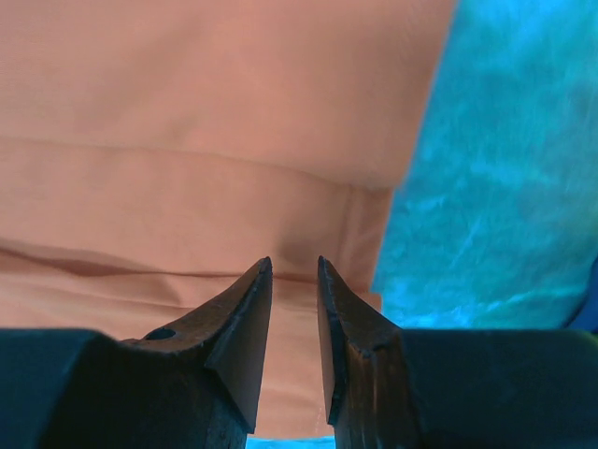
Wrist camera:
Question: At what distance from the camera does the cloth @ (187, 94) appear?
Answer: 0.129 m from the camera.

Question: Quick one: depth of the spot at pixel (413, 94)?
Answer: Roughly 0.135 m.

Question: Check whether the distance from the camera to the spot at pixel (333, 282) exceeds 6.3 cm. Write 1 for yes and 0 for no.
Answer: 1

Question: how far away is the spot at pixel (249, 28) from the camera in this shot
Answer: Roughly 0.122 m.

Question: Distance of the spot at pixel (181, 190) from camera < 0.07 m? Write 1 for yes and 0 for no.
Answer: 0

